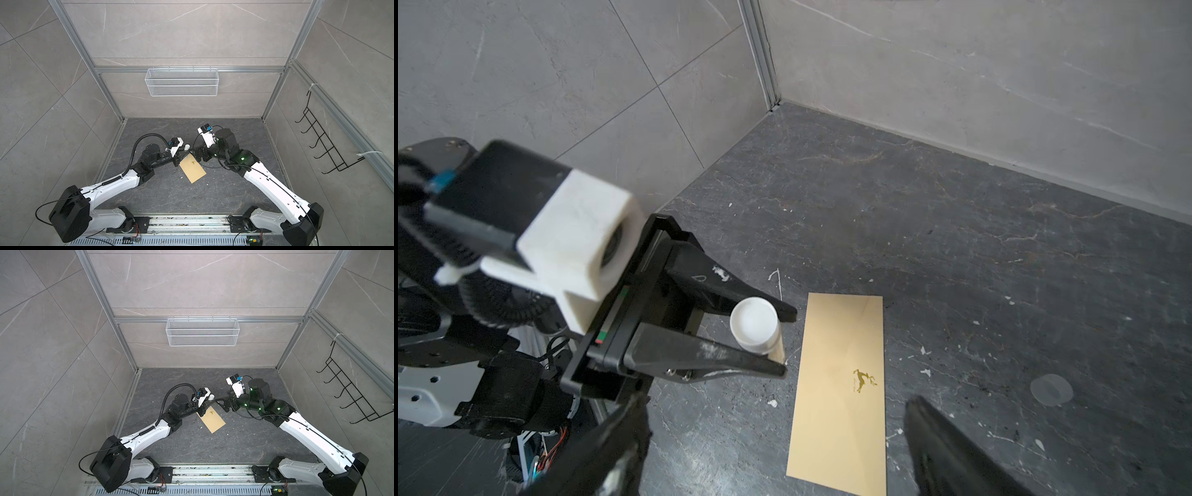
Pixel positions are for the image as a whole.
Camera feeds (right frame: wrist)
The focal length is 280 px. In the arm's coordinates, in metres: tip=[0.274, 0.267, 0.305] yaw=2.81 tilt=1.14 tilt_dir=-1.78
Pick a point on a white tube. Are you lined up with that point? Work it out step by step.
White tube: at (754, 323)
Spot straight below the gripper: (836, 455)
Offset right in the image ≈ -0.016 m
Offset up in the image ≈ 0.040 m
Image right, in the arm's axes = (cos(yaw), sin(yaw)) = (cos(2.81), sin(2.81)) = (-0.946, 0.326)
Image up, in the arm's axes = (-sin(yaw), cos(yaw)) = (-0.326, -0.946)
Move = offset right × image right + offset up × image up = -0.016 × (-0.946, 0.326) + 0.040 × (-0.326, -0.946) = (0.002, -0.043) m
New position = tip + move = (0.274, 0.267) + (0.002, -0.043) = (0.276, 0.224) m
Length of the move = √(0.002² + (-0.043)²) = 0.043 m
Lined up (within 0.02 m)? 0.043 ≥ 0.02, so no
